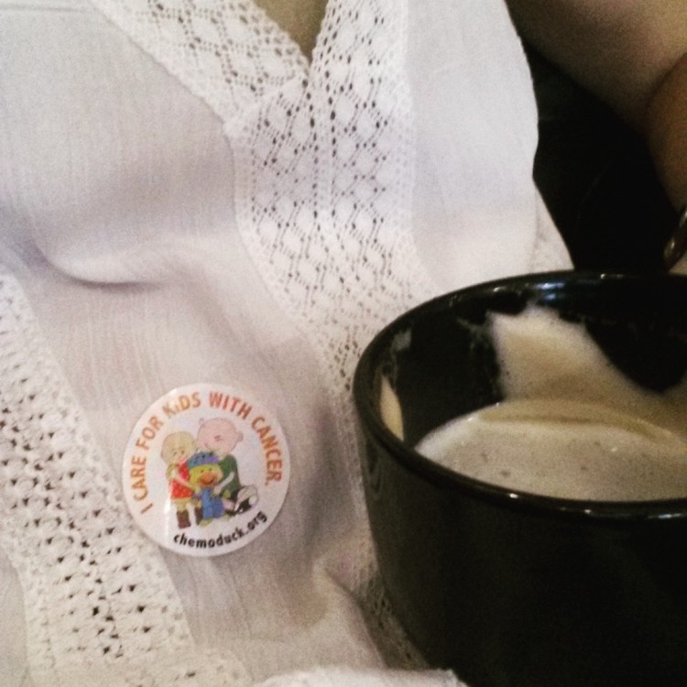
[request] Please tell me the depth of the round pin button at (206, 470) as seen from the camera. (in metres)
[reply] Somewhere near 0.337 metres.
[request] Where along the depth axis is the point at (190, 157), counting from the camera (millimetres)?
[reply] Estimated at 345 millimetres.
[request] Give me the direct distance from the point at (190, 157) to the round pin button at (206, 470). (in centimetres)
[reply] Just about 9.2 centimetres.
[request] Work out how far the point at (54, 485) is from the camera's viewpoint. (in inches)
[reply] 12.9 inches, roughly.
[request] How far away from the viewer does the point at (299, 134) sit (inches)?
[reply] The camera is 13.8 inches from the point at (299, 134).
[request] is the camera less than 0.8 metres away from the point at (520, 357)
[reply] Yes.
